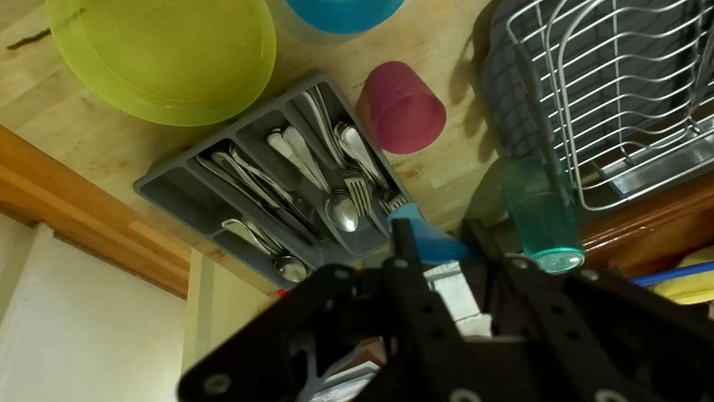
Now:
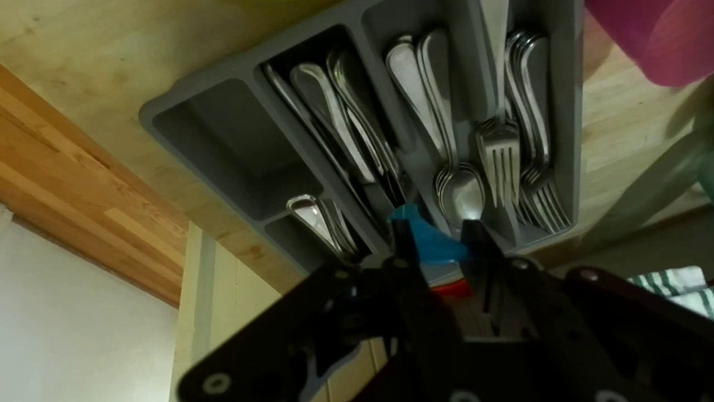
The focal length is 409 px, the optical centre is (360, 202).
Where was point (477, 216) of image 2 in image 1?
[353, 223]
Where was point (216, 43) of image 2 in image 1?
[171, 143]
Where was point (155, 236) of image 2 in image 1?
[172, 243]
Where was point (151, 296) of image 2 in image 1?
[173, 295]
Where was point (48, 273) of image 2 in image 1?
[85, 279]
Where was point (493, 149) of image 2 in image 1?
[350, 182]
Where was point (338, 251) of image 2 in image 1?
[264, 249]
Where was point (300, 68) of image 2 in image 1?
[216, 154]
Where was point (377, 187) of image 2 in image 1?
[282, 210]
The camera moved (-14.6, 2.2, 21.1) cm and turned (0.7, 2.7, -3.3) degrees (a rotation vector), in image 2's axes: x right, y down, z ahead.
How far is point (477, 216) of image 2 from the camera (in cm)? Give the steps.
In image 1: (353, 223)
Lens distortion: small
Corrected for the turn = (353, 223) rotated by (-0.7, -2.7, 3.3) degrees = (332, 227)
Shift in x = 332 - 477 = -145 px
Pixels from centre = 332 - 360 = -28 px
Depth = (focal length × move right - pixels from centre × move ahead) / shift = (409 × (-14.6) - (-28) × 21.1) / (-145) = (-5971.4 - (-590.8)) / (-145) = -5380.6 / (-145) = 37.1 cm
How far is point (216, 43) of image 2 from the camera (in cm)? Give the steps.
In image 1: (171, 143)
Lens distortion: small
Corrected for the turn = (171, 143) rotated by (-0.7, -2.7, 3.3) degrees = (151, 135)
Shift in y = 135 - 43 = 92 px
Pixels from centre = 135 - 202 = -67 px
Depth = (focal length × move down - pixels from centre × move ahead) / shift = (409 × 2.2 - (-67) × 21.1) / 92 = (899.8 - (-1413.7)) / 92 = 2313.5 / 92 = 25.1 cm
